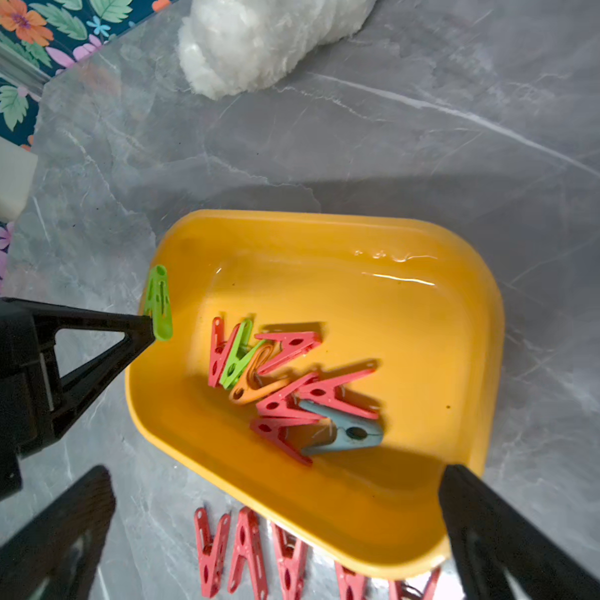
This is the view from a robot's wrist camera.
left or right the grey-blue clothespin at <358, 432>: right
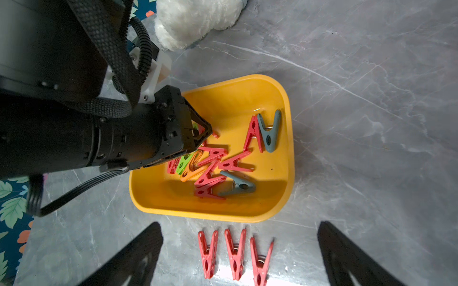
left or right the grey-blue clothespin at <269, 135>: right
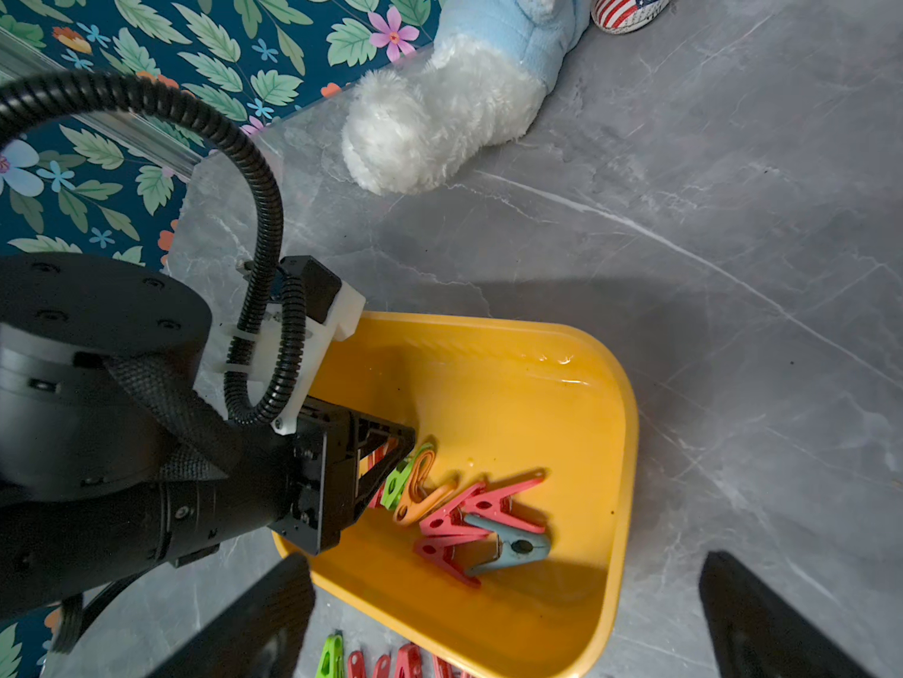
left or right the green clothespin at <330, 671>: left
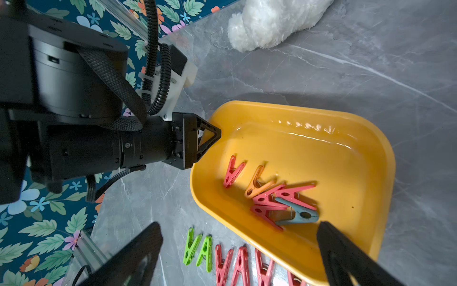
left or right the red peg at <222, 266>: left
